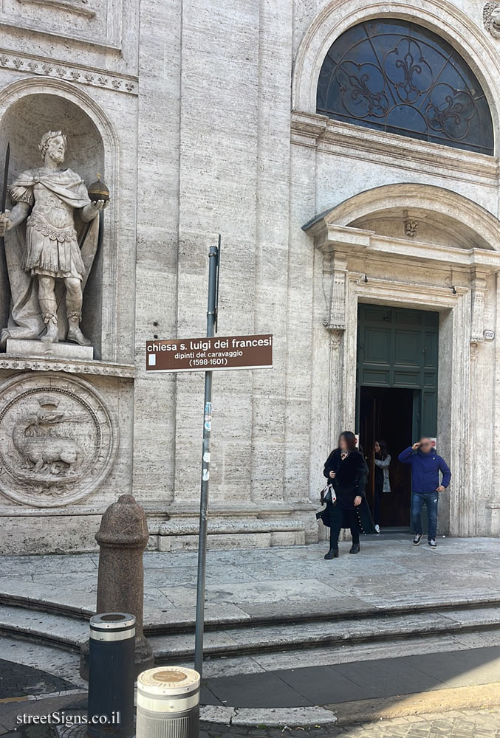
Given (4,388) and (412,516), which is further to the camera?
(412,516)

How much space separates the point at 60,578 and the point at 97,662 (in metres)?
3.50

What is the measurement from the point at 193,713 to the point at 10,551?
5.81 m

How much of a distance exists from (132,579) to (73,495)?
12.4 feet

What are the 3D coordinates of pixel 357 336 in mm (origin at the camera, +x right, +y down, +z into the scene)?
(1729, -527, 11133)

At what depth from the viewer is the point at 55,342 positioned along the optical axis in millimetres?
8984

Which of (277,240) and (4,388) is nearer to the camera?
(4,388)

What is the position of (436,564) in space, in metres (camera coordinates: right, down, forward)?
(2.40, 2.52, 8.95)

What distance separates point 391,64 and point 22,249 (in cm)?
694

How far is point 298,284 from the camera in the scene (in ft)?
33.9

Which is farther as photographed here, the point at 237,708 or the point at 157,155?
the point at 157,155

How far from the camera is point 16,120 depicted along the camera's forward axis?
31.1ft

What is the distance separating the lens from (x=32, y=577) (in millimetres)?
7395

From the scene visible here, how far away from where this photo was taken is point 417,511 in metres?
10.4

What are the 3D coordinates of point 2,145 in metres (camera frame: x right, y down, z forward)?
(-3.34, -3.03, 9.38)

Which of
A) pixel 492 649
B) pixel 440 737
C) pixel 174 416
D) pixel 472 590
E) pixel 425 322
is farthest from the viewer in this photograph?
pixel 425 322

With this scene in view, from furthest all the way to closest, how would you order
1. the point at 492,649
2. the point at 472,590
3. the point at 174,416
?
1. the point at 174,416
2. the point at 472,590
3. the point at 492,649

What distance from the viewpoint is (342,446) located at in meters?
9.02

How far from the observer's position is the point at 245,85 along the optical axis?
32.9 feet

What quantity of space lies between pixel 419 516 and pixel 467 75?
7805 millimetres

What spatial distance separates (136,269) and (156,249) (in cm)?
40

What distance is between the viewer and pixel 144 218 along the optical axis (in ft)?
31.1

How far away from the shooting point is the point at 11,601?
662 centimetres
